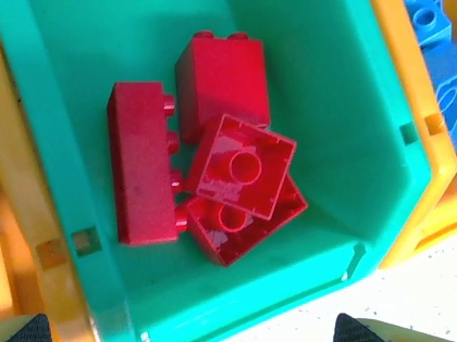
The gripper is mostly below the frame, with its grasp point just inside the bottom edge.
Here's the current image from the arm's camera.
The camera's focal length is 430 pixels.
Question: How far must I translate sideways so my jaws align with the blue lego at pixel (x=454, y=67)? Use a full sentence.
Answer: The arm's lateral step to align the jaws with the blue lego at pixel (x=454, y=67) is 10.7 centimeters right.

Question: how much to move the arm left or right and up or down so it lines up with the red lego at pixel (x=220, y=73)
Use a full sentence.
Answer: The lateral and vertical move bringing the gripper in line with the red lego at pixel (x=220, y=73) is 1.0 centimeters right and 3.4 centimeters up.

Question: How much reach is still needed along the approach axis to get level with the red lego at pixel (x=220, y=73)? Use a full sentence.
Answer: Projected onto the approach axis, the distance from the fingertips to the red lego at pixel (x=220, y=73) comes to 11.0 centimeters.

Question: Along the approach vector, what's the offset from the TCP to the blue lego at pixel (x=454, y=67)? Use a full sentence.
Answer: In the gripper's forward direction, the gap from the tips to the blue lego at pixel (x=454, y=67) measures 11.1 centimeters.

